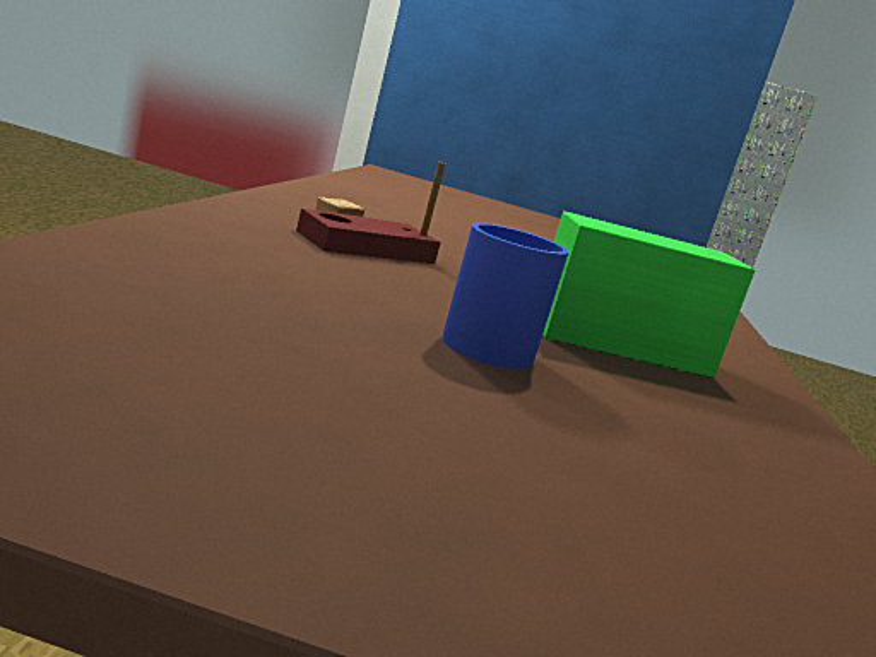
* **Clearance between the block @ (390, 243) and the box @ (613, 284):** 12.9 centimetres
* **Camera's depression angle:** 16°
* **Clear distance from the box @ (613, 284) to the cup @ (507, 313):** 4.6 centimetres
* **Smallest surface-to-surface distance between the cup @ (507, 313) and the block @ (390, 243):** 17.5 centimetres
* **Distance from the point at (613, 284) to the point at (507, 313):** 12.7 centimetres
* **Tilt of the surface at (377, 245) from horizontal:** 90°
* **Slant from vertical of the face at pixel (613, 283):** 0°
